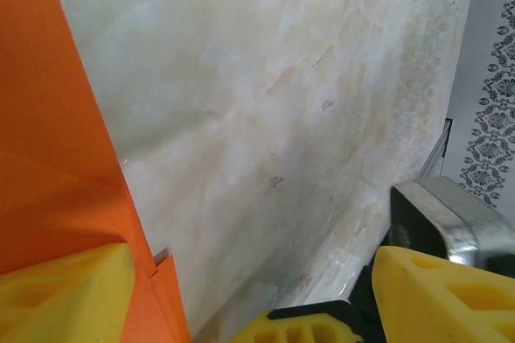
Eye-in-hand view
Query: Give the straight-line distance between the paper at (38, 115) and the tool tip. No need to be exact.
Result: 0.06 meters
